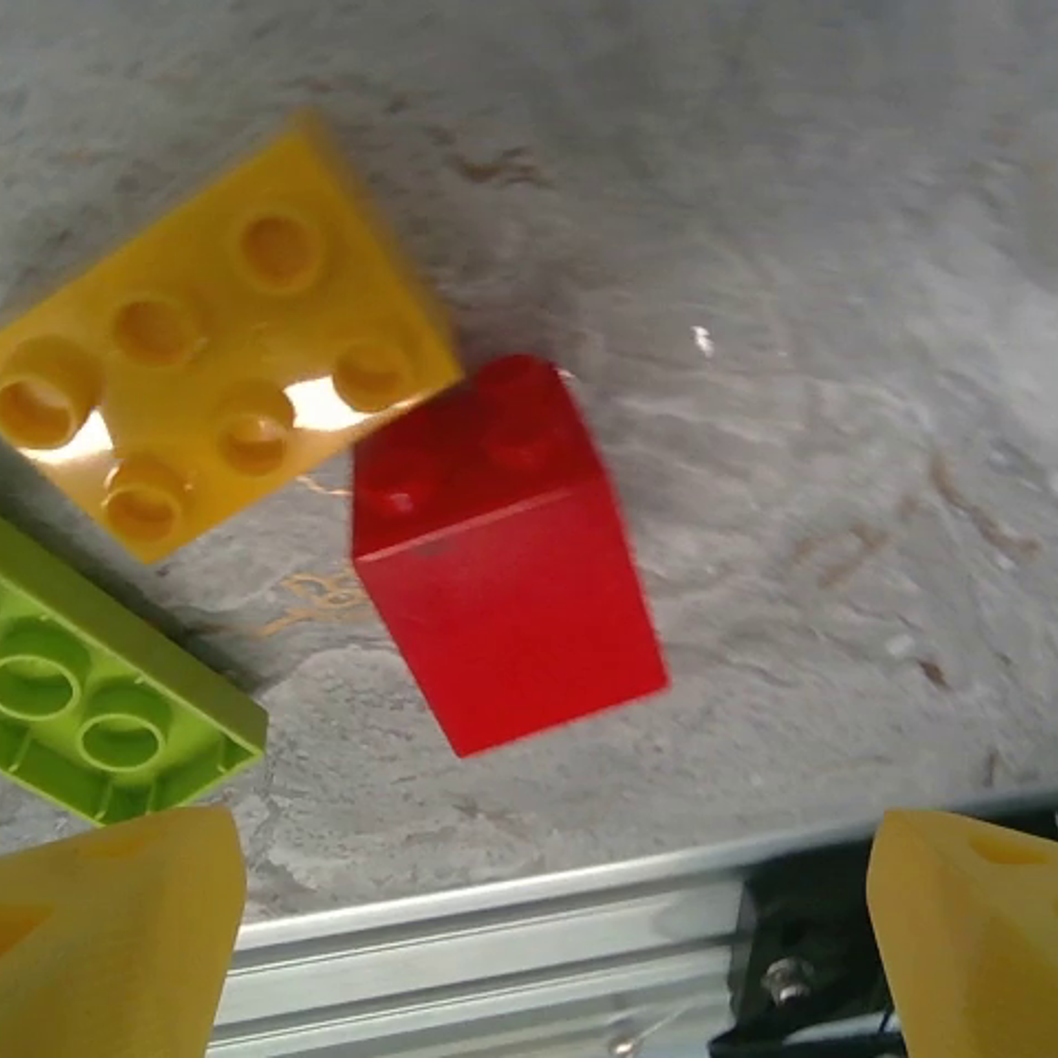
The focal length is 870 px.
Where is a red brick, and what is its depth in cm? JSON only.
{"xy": [505, 554], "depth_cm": 10.2}
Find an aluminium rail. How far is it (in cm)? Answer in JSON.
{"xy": [554, 929], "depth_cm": 20.6}
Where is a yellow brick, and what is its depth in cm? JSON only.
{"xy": [203, 364], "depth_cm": 9.6}
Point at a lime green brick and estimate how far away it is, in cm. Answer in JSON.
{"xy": [36, 649], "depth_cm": 12.2}
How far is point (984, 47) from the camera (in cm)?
10.9
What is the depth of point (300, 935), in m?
0.19
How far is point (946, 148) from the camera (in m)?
0.12
